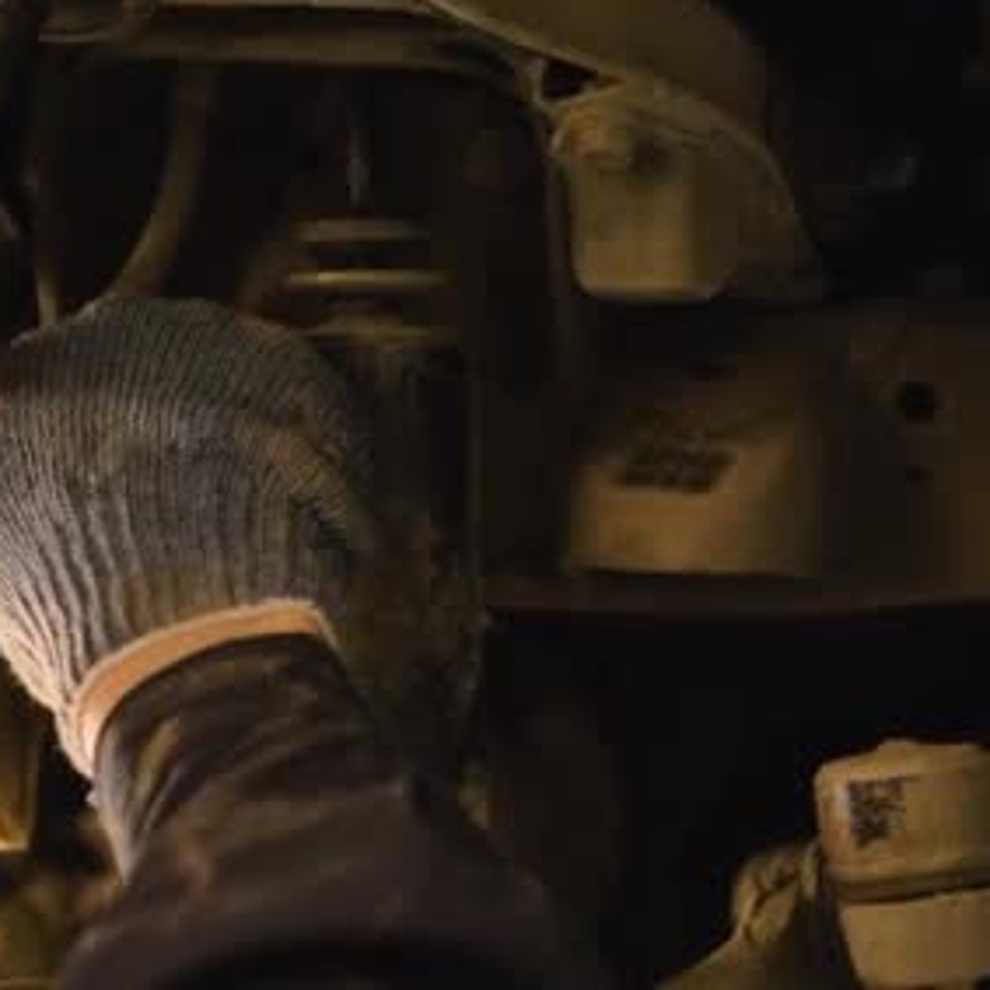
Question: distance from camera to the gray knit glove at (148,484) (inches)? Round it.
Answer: It's 46in away.

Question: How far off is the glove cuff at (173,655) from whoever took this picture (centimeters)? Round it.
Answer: 112cm.

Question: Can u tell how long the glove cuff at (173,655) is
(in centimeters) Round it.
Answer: Estimated 7cm.

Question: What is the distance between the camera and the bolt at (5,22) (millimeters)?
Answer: 1143mm, roughly.

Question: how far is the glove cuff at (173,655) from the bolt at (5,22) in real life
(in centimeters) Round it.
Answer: Somewhere around 18cm.

